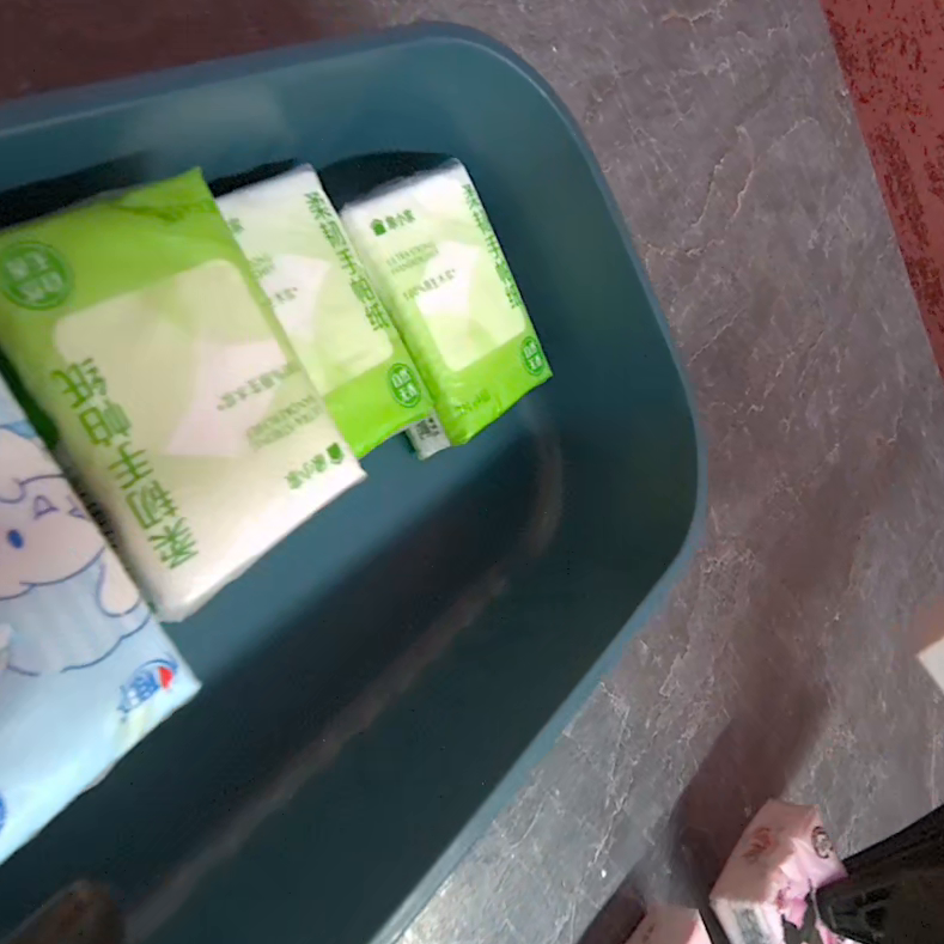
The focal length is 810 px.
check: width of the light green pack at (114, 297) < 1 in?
no
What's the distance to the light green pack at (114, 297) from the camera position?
15.5 cm
